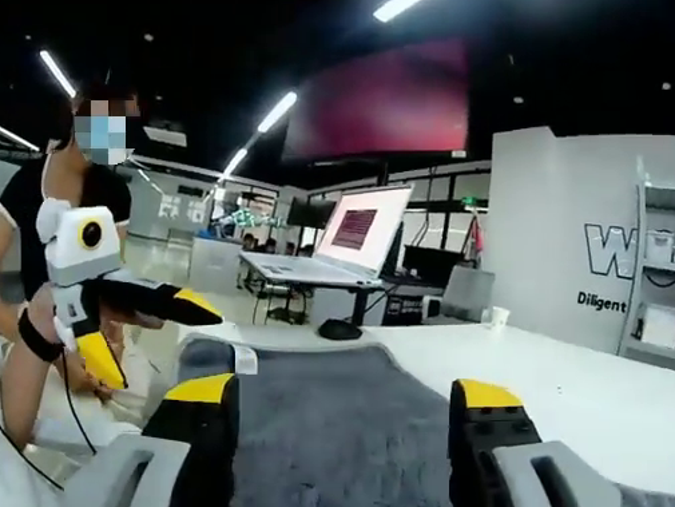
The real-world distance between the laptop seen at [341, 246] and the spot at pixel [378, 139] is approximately 0.31 metres.
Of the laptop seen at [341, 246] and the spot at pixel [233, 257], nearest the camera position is the laptop seen at [341, 246].
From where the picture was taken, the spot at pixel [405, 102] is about 0.60 metres away.
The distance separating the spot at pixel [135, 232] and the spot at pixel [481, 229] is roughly 6.44 metres.
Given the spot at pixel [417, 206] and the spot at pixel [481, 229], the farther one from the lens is the spot at pixel [417, 206].
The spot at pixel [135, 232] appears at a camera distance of 5.07 metres.
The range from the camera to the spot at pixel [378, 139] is 0.64 metres.
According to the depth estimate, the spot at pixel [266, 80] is 2.77 metres from the camera.
